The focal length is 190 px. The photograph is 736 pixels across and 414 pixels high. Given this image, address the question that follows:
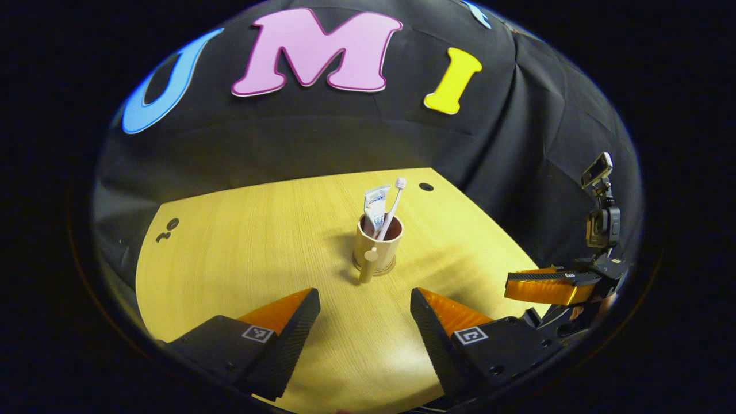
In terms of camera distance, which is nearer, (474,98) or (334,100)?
(334,100)

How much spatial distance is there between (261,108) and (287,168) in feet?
0.726

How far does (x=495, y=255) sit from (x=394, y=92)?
1.880ft

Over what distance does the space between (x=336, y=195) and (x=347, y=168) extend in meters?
0.125

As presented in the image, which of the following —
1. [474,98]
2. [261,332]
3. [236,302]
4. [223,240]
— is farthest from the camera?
[474,98]

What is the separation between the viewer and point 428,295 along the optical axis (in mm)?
122

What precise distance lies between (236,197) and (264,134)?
23.0 centimetres

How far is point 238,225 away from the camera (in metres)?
0.371

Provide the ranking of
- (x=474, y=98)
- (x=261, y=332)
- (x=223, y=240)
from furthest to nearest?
(x=474, y=98), (x=223, y=240), (x=261, y=332)

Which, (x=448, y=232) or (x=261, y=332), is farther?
(x=448, y=232)

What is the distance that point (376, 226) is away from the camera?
28.3 cm

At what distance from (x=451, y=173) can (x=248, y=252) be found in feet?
2.745

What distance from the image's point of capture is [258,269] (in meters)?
0.297

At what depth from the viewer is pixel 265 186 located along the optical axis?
505 mm

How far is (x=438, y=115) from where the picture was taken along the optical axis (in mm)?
490

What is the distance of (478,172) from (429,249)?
59.3cm

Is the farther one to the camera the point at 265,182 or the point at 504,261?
the point at 265,182

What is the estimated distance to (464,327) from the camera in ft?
0.239

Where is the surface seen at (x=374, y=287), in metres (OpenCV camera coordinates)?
(0.014, 0.158, 0.310)

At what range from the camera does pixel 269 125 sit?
353 mm

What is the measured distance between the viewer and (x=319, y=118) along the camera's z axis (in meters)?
0.393

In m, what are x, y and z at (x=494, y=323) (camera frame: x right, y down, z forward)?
(0.071, 0.070, 0.064)

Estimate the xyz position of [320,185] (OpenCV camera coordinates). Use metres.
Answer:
(-0.141, -0.091, 0.544)
